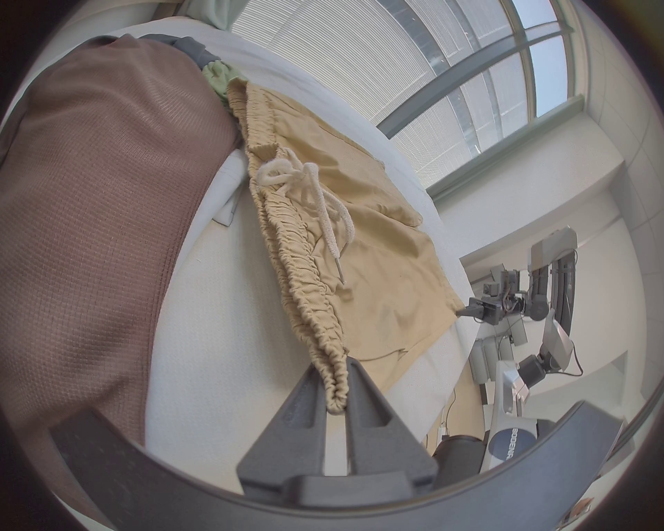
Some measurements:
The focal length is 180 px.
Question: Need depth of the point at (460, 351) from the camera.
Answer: Roughly 0.382 meters.

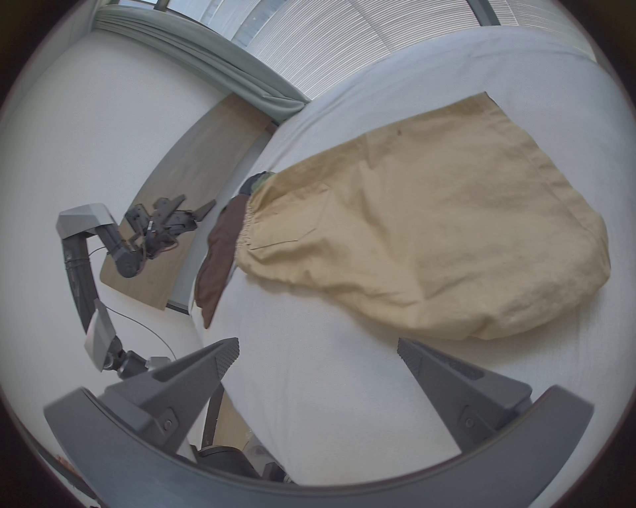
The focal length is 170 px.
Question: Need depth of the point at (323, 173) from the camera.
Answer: Roughly 0.265 meters.

